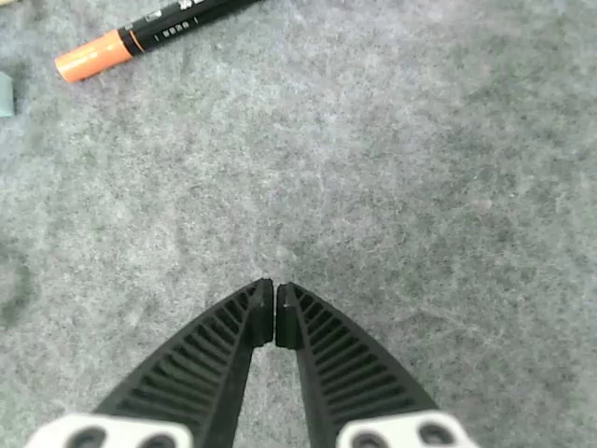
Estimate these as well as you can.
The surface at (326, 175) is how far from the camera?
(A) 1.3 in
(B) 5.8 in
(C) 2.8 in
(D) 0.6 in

B

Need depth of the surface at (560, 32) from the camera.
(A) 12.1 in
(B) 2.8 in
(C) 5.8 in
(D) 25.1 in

C

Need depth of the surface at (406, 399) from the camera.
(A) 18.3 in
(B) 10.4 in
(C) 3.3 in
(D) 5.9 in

C

